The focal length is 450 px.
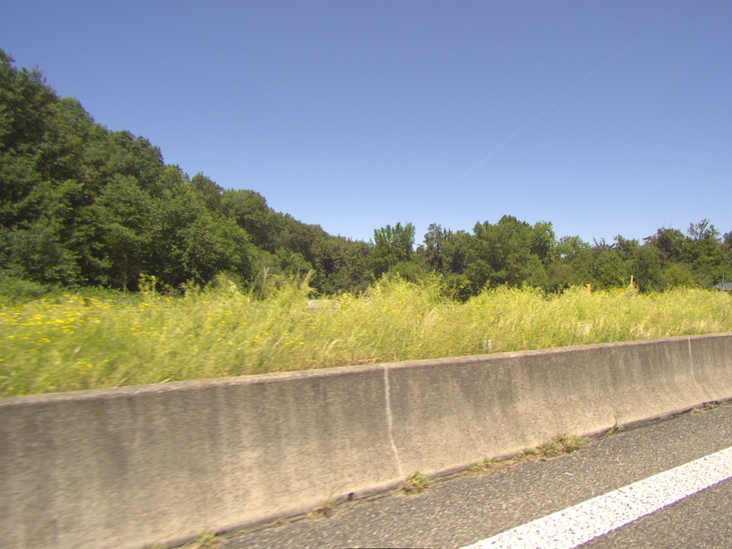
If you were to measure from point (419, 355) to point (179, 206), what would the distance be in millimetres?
48354

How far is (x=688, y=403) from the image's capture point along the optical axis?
5.10 meters

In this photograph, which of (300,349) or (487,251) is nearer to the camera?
(300,349)

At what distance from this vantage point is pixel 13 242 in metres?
30.7

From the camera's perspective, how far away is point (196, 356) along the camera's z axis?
137 inches

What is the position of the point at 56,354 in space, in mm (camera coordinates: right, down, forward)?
(-2072, 521, 3135)

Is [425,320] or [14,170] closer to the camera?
[425,320]

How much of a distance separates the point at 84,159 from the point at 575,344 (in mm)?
59254

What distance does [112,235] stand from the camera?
4969 centimetres

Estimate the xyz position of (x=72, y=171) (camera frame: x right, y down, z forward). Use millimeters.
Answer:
(-28263, -9526, 45065)

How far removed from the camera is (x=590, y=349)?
4.56 metres

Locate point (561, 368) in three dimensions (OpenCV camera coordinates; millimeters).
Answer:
(1912, 889, 4300)

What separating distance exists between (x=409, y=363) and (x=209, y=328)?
171 centimetres

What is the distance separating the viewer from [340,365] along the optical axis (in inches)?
128

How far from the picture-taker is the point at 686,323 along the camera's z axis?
19.9 feet

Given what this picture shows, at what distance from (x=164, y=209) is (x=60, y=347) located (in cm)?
4647

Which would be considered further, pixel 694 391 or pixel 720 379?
pixel 720 379

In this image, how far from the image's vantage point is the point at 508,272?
53.8 meters

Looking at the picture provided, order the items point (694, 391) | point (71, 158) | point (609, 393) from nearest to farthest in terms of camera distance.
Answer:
point (609, 393) → point (694, 391) → point (71, 158)

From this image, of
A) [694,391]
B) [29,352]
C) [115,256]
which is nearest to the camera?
[29,352]

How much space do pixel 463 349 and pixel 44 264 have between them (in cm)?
3553

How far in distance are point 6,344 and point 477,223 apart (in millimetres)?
56424

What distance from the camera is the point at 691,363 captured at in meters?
5.46
